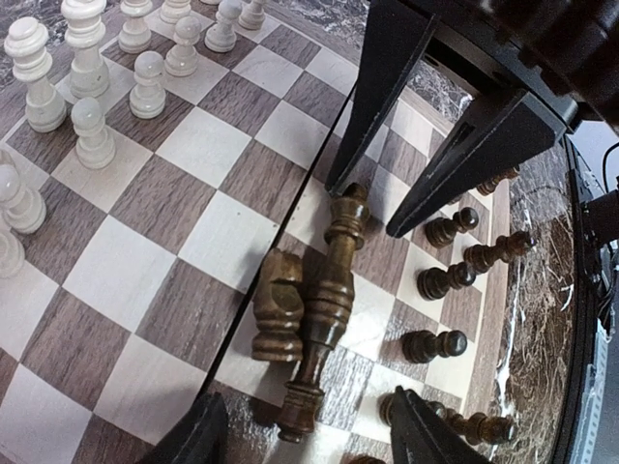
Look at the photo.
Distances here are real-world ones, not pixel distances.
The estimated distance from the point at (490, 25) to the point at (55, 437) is nineteen centimetres.
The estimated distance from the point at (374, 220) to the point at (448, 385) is nine centimetres.
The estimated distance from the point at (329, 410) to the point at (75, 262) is eleven centimetres.
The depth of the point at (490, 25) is eight centimetres.
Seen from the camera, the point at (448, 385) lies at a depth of fourteen centimetres.
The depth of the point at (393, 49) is nine centimetres.
